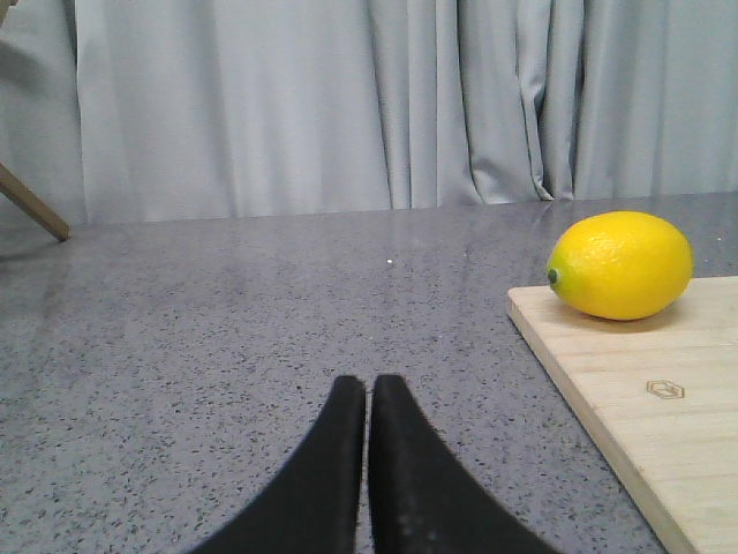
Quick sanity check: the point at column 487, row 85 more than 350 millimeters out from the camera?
yes
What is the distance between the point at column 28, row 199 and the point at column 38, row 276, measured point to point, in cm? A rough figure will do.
9 centimeters
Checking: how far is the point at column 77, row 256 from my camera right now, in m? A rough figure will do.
0.58 meters
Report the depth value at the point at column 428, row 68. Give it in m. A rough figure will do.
0.66 meters
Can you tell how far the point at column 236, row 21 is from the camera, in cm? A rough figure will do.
65 centimeters
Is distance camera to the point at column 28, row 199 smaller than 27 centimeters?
no
